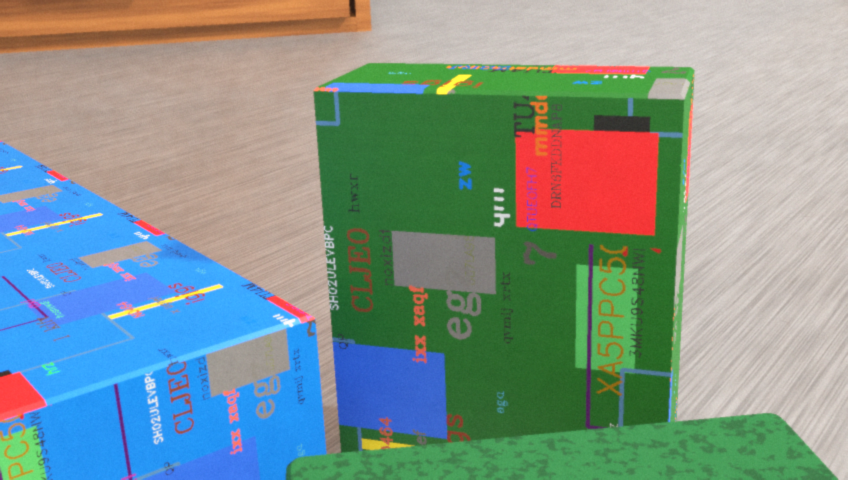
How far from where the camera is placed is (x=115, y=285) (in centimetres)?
20.8

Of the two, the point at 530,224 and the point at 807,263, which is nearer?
the point at 530,224

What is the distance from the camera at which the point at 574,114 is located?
187mm

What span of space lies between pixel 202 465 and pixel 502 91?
0.09 meters

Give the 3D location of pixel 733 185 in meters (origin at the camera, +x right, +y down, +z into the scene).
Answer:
(0.139, -0.024, 0.442)

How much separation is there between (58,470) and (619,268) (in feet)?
0.36

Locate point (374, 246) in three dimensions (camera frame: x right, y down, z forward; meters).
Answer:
(-0.011, 0.001, 0.210)

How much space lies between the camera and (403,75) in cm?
21.1

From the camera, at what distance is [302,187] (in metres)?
0.47

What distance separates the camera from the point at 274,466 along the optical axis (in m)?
0.19

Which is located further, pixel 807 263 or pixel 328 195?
pixel 807 263

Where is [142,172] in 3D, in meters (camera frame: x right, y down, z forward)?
(-0.144, -0.035, 0.504)

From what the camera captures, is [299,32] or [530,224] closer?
[530,224]

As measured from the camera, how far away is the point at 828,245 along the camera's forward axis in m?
0.36

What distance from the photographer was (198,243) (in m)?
0.40

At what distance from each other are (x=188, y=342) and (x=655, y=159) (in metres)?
0.09

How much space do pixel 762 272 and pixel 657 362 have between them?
0.527 ft

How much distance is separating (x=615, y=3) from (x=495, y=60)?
41.4 centimetres

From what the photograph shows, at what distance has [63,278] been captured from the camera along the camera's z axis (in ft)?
0.70

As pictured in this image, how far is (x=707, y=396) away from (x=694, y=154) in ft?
0.84

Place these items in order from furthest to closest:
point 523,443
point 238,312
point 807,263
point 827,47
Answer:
point 827,47
point 807,263
point 238,312
point 523,443

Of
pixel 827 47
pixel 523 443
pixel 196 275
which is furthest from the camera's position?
pixel 827 47

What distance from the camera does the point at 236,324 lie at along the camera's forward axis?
186 millimetres
